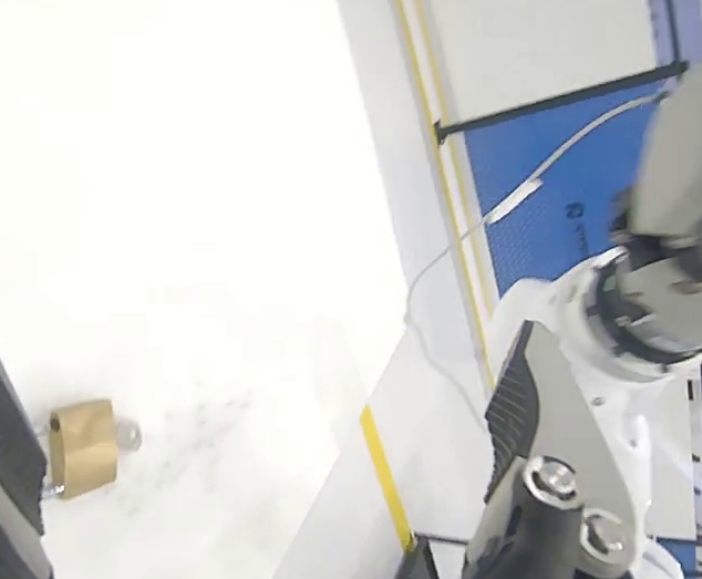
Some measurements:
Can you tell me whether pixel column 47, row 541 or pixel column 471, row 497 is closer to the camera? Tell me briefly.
Pixel column 47, row 541 is the nearer one.
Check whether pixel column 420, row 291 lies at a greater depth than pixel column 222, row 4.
Yes
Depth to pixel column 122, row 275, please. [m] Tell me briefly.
Pixel column 122, row 275 sits about 0.298 m away.
